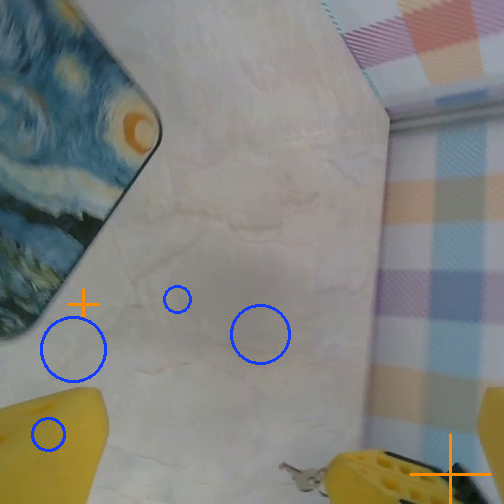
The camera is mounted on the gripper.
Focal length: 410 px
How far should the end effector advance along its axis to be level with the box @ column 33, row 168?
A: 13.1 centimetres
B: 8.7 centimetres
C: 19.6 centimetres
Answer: B
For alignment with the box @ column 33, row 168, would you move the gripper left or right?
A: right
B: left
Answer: B
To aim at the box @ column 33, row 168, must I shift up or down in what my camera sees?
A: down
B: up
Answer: B
